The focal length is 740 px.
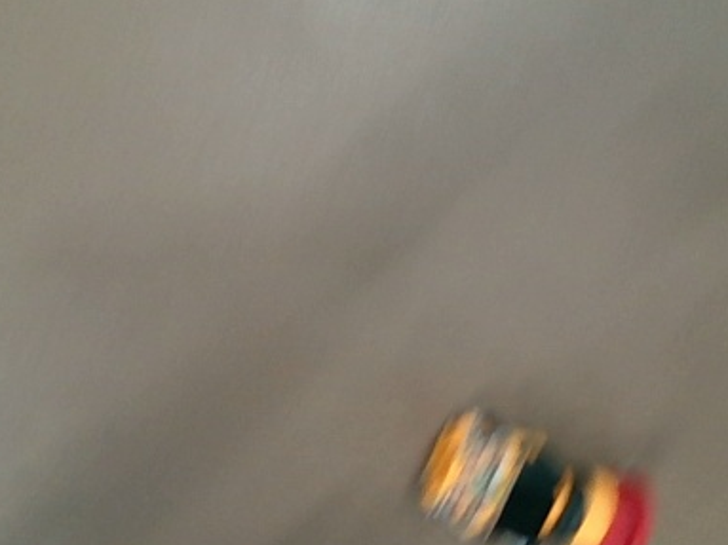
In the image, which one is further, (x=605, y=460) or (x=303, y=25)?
(x=605, y=460)

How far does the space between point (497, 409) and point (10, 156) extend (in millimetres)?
195

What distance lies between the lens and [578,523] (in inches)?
10.17

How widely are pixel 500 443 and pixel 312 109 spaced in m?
0.134

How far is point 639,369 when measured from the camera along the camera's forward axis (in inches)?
11.18

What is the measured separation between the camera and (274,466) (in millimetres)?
273

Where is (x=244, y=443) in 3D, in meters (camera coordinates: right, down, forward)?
(-0.044, 0.063, 0.270)

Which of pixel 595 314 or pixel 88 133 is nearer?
pixel 88 133

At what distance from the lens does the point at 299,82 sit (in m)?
0.253

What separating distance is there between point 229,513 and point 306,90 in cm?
15.8

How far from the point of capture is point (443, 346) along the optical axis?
0.896 feet

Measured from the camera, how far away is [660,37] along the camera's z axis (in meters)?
0.265

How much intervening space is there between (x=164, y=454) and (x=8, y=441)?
2.18 inches

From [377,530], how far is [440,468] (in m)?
0.041

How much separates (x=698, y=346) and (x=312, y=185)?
161 millimetres

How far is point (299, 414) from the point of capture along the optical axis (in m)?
0.271

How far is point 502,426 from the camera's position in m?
0.280

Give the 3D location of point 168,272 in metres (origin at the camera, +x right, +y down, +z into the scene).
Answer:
(-0.069, 0.000, 0.257)

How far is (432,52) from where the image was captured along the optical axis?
25.6 cm

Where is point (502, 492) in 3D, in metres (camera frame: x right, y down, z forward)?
(0.048, 0.077, 0.255)

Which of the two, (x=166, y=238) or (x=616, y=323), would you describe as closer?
(x=166, y=238)
